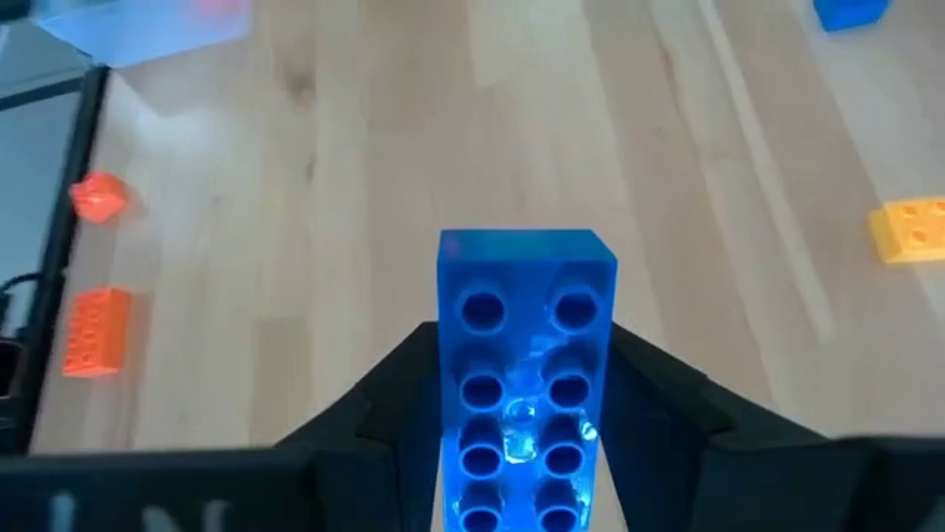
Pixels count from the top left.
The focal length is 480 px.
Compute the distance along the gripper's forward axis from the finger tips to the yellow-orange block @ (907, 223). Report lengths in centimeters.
Close to 16.1 centimeters.
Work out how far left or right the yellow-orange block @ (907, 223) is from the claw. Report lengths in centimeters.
Should be 23.6 centimeters right.
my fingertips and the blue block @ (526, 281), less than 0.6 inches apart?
No.
